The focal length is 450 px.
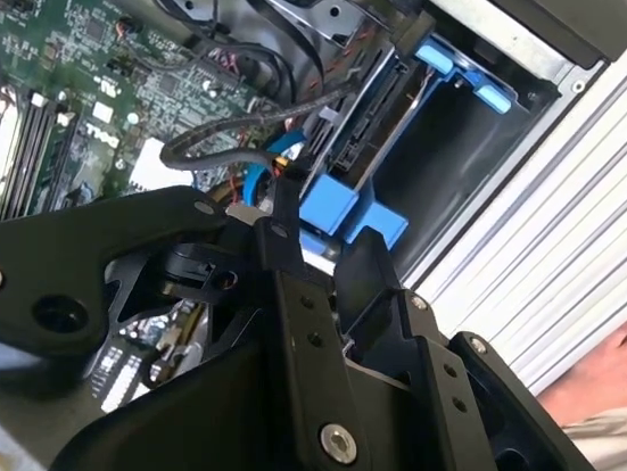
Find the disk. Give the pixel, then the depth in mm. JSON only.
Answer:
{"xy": [345, 207], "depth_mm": 228}

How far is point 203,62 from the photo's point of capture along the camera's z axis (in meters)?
0.330

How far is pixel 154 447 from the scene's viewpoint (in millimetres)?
61

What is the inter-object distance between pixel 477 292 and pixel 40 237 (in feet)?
1.311

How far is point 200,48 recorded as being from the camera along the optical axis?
0.331 metres

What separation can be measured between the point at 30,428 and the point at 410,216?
0.233m

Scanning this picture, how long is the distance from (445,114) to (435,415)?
254 mm

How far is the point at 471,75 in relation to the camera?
0.208 metres

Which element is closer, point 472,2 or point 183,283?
point 183,283

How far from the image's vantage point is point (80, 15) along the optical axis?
12.67 inches

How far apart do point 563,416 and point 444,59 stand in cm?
58.6

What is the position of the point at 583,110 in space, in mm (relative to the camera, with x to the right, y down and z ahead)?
(203, -94, 340)

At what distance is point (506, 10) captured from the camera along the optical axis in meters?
0.173

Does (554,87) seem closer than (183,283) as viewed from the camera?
No

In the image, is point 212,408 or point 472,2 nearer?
point 212,408

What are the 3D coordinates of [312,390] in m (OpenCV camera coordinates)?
(0.000, 0.025, 0.073)

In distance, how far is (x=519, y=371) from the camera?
1.513 ft

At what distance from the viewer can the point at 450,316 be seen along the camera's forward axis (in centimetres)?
43.4
